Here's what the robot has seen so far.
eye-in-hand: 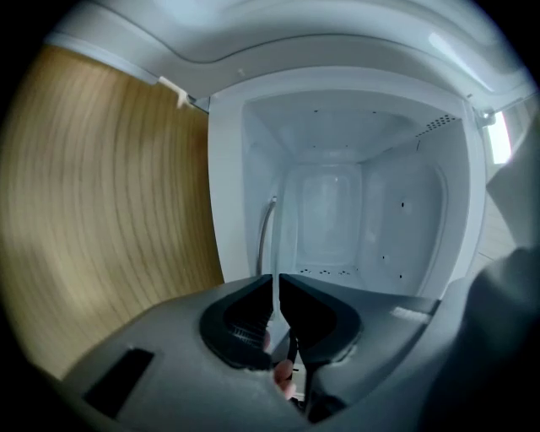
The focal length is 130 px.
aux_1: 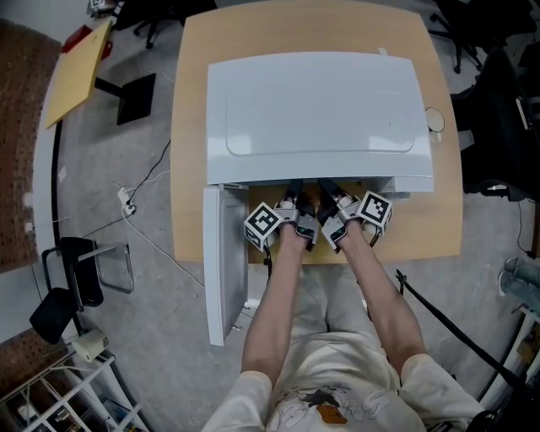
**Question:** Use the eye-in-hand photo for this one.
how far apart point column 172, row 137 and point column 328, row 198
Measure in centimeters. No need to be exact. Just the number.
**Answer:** 33

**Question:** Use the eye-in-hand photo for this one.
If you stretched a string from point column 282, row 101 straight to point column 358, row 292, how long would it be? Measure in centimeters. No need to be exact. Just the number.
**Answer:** 13

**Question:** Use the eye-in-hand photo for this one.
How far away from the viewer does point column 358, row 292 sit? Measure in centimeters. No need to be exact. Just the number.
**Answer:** 6

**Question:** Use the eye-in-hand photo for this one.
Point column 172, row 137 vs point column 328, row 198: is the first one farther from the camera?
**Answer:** no

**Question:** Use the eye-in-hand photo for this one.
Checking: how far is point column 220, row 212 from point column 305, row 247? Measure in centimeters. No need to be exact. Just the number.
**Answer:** 31

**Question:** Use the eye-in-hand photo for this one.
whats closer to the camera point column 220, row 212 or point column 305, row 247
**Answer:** point column 220, row 212

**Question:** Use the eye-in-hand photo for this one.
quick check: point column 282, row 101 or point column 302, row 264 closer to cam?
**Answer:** point column 282, row 101

